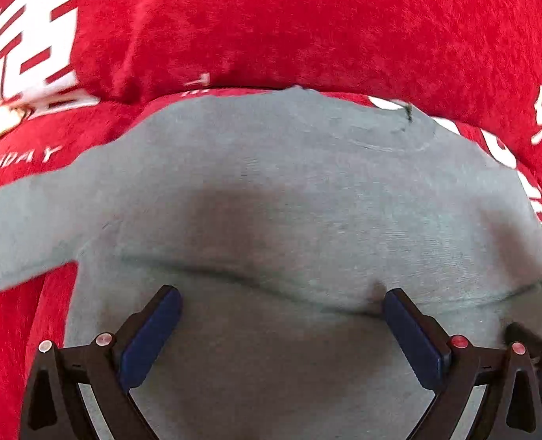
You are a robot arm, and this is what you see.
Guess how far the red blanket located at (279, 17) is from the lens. 0.191 meters
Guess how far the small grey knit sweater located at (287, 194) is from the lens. 0.137 meters
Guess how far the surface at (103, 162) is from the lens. 0.145 meters
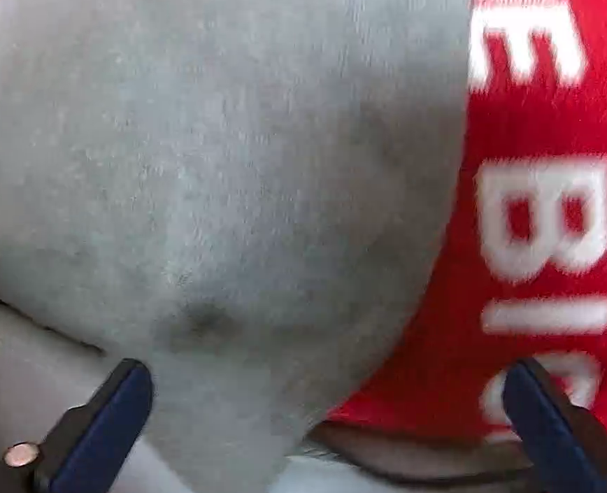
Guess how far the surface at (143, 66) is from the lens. 0.158 meters
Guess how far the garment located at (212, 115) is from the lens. 0.149 meters
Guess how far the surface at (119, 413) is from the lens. 0.096 meters
